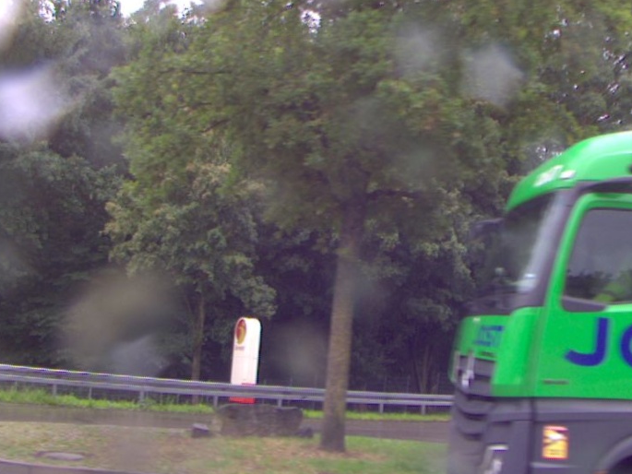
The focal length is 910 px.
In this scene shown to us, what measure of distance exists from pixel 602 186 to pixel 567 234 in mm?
439

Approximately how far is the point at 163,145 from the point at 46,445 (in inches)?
162

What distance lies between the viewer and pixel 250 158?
12.7 meters

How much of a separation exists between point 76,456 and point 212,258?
15.5 m

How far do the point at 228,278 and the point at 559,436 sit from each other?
2036 cm

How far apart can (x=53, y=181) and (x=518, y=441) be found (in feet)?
89.0

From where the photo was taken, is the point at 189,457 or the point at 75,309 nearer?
the point at 189,457

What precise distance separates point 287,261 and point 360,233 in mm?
15832

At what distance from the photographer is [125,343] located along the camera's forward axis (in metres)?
31.6

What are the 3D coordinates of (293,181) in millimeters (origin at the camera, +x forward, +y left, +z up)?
(13221, 293, 735)

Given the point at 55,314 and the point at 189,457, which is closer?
the point at 189,457

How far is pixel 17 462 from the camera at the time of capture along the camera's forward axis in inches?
383

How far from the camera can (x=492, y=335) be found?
748 cm

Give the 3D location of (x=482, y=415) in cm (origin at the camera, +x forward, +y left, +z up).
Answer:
(746, -139, -143)

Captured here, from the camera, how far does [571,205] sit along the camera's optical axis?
713 cm

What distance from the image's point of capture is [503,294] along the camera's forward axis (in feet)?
24.3

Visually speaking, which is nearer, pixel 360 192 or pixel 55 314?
pixel 360 192

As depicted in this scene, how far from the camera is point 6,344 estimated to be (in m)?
33.6

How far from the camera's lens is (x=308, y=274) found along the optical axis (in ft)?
95.4

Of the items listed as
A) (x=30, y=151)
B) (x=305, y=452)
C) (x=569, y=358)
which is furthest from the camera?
(x=30, y=151)

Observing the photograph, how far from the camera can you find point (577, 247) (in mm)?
7061

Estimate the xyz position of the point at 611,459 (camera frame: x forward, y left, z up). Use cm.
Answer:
(685, -231, -166)

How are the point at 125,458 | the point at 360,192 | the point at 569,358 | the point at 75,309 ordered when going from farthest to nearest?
the point at 75,309
the point at 360,192
the point at 125,458
the point at 569,358
